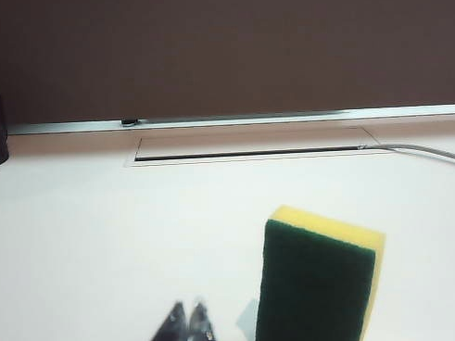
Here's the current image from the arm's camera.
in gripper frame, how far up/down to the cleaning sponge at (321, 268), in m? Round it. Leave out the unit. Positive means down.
0.11

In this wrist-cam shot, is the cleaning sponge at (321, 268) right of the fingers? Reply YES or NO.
YES.

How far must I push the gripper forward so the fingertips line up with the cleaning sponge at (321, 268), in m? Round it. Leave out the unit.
0.13

